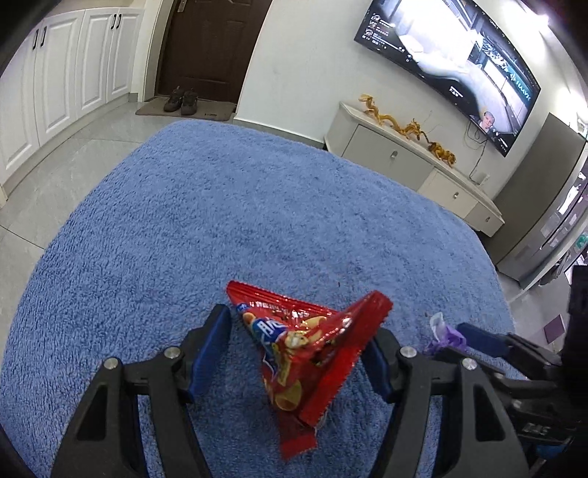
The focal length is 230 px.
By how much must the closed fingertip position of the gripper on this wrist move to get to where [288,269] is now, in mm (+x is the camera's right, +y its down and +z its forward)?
(-1, -19, 29)

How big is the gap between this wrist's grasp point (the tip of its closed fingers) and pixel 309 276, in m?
0.036

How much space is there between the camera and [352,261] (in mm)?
184

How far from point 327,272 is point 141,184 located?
7.01 inches

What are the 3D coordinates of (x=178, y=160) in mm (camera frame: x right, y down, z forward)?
(-116, -91, 201)

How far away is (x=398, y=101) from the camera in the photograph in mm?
1093

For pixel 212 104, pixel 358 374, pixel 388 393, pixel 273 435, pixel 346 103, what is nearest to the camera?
pixel 388 393

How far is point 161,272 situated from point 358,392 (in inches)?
5.67

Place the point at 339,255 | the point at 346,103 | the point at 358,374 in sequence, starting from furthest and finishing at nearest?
the point at 346,103
the point at 339,255
the point at 358,374

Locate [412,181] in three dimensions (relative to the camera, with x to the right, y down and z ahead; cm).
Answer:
(77.6, -42.3, 124.9)

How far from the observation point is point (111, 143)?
90.6 centimetres

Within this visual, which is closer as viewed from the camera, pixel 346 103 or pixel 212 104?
pixel 346 103

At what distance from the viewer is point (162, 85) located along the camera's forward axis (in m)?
1.445

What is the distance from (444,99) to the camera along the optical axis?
1.006 meters

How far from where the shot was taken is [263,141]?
0.892ft

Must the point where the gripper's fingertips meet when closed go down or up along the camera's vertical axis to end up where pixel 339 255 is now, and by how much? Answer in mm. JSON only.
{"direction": "up", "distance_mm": 28}

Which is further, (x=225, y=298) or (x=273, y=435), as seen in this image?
(x=225, y=298)

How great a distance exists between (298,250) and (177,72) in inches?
87.80

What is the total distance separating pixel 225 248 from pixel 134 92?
2250mm

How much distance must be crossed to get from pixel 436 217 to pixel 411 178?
3.739ft

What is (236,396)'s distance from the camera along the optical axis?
0.315 feet

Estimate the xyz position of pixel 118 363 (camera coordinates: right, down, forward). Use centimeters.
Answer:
(-6.7, 4.5, 6.0)

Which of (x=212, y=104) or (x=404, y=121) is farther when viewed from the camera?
(x=212, y=104)

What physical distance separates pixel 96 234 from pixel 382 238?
0.842 feet

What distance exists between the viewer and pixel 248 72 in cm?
104.3

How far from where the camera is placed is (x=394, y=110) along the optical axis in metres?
1.142

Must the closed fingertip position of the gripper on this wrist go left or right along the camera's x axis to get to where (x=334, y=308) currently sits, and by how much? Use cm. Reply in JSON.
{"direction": "right", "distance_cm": 3.1}
